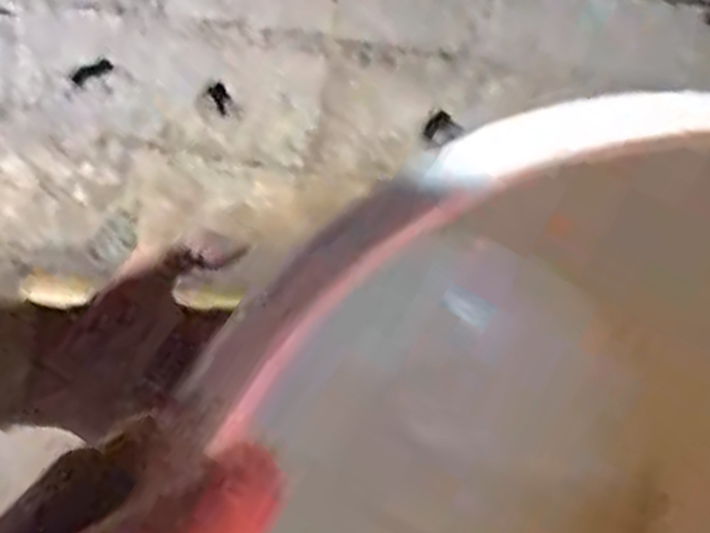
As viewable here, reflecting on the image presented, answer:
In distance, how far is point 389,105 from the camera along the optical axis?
1.27 m

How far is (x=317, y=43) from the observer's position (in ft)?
4.08

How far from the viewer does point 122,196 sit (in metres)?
1.34

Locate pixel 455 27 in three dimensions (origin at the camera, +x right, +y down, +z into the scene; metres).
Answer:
(0.119, -0.284, 1.208)

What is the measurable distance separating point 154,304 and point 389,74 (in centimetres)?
76.5

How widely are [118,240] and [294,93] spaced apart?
1.045 feet

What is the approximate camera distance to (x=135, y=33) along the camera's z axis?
49.39 inches

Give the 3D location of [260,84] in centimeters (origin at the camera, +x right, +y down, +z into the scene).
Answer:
(-11.8, -22.9, 127.7)

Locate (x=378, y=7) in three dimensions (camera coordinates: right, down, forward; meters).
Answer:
(0.028, -0.308, 1.208)

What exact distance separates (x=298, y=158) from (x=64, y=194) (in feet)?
1.04

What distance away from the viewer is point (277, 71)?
126.6 cm

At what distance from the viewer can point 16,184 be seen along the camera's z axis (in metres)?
1.35

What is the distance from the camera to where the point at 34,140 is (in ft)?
4.31

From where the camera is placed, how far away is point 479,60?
4.013 feet

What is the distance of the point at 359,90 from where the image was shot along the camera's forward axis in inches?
49.83
